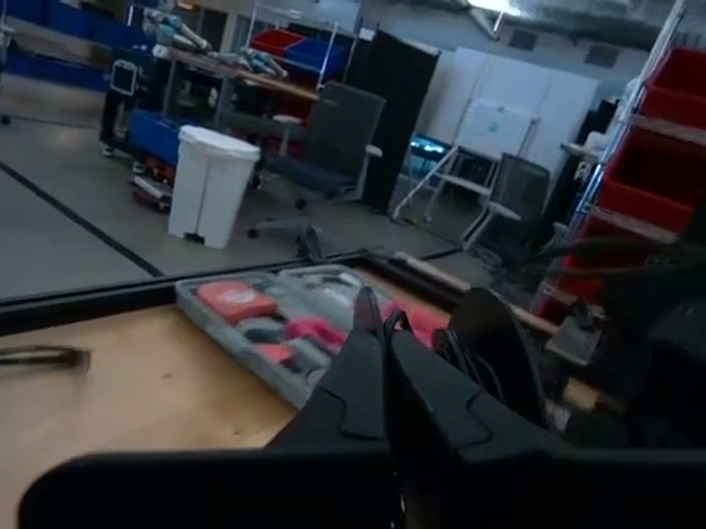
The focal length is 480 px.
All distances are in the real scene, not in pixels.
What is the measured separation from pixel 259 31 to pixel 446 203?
267.8cm

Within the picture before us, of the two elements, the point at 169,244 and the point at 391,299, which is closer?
the point at 391,299

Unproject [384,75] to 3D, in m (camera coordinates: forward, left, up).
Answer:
(3.615, -0.237, 1.429)

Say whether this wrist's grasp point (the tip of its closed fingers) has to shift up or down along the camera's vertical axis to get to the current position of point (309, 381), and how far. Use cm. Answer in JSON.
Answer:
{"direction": "down", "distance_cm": 6.7}

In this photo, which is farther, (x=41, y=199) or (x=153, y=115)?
(x=153, y=115)

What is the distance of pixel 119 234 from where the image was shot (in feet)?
8.232

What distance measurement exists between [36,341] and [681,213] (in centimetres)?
181.0

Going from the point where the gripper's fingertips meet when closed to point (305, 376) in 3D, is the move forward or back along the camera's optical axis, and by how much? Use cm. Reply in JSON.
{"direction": "forward", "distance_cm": 25.2}

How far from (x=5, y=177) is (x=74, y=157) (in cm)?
85.3

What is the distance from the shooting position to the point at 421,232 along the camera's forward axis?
13.642 ft

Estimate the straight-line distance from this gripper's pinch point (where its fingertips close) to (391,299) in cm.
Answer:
47.3

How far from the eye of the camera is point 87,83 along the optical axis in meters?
4.658

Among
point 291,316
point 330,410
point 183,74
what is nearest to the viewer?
point 330,410

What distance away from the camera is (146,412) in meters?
0.296

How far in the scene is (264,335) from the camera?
39.9cm

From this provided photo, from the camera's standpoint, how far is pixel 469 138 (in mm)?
4423

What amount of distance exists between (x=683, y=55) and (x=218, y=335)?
187.3cm

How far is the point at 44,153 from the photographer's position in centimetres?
338.9

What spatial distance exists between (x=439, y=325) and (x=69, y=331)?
0.358m

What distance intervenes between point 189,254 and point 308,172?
3.144 ft

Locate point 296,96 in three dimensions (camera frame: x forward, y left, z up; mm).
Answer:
(3477, 416, 1229)

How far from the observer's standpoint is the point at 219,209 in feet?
8.732

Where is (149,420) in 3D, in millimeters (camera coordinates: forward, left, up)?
(291, 126, -97)

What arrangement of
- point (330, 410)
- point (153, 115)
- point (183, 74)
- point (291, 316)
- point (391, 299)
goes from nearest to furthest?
point (330, 410)
point (291, 316)
point (391, 299)
point (153, 115)
point (183, 74)

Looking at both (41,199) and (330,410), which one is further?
(41,199)

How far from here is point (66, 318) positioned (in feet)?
1.152

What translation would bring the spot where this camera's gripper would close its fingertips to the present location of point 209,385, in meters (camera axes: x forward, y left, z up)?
(0.232, 0.112, -0.068)
